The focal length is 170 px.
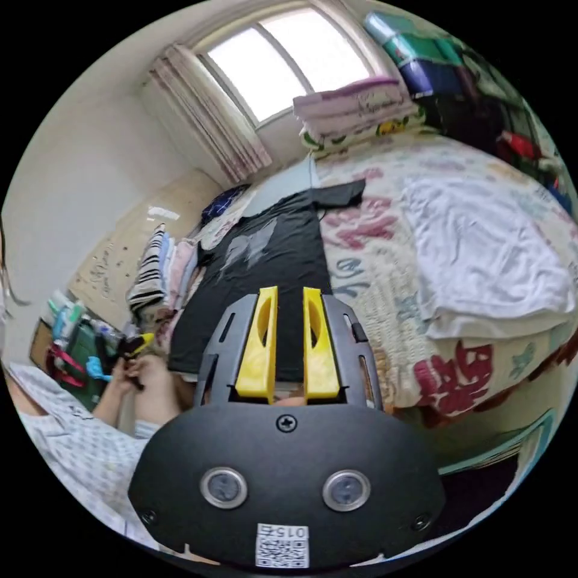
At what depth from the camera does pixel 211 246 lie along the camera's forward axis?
47.81 inches

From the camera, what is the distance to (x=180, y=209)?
1933 mm

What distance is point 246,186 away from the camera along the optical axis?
2292mm

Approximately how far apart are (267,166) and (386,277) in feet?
8.763

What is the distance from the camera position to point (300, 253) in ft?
1.862

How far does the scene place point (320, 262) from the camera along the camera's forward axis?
0.507m

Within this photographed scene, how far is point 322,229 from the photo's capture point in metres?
0.615

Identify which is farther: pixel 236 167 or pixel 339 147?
pixel 236 167

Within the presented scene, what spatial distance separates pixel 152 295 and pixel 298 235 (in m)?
0.750

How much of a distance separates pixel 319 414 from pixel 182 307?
103.4cm

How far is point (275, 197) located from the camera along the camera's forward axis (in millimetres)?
1097

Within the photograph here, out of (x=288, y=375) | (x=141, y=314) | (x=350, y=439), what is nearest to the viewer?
(x=350, y=439)

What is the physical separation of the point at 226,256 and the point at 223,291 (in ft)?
0.960

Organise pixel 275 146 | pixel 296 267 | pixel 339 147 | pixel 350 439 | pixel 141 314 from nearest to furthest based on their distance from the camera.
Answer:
pixel 350 439
pixel 296 267
pixel 141 314
pixel 339 147
pixel 275 146

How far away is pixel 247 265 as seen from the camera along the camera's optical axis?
0.683 metres

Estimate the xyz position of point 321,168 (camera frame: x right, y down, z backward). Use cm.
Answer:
(26.2, -98.9, -111.8)

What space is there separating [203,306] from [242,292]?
0.238 metres

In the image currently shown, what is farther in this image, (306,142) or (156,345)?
(306,142)

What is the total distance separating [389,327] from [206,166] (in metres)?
3.352

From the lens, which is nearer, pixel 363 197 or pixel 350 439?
pixel 350 439

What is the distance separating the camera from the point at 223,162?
208.0 centimetres

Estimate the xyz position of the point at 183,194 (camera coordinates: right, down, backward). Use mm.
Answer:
(-1568, -1485, -2005)

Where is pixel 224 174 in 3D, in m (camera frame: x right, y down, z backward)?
(-1.043, -1.945, -2.248)
